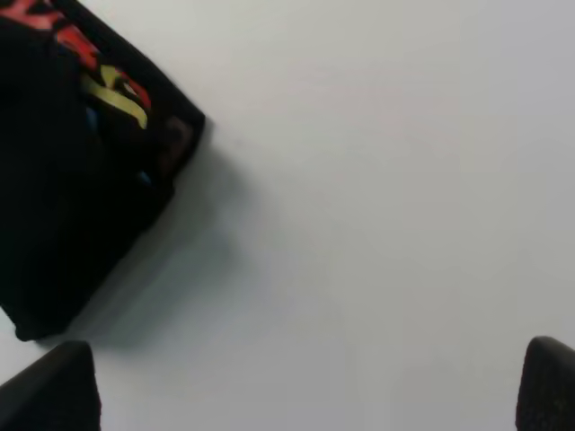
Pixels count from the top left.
Say whether the shirt seen at <72, 180> is located less than 41 centimetres from the camera that shot this.
Yes

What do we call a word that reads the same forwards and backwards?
It is called a palindrome.

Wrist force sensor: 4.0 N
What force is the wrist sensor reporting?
4.0 N

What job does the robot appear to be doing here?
It seems to be handling or folding a piece of cloth on a table.

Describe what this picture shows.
A dark piece of fabric with red and yellow printing lies at the left of a plain pale surface, with dark gripper tips at the bottom corners.

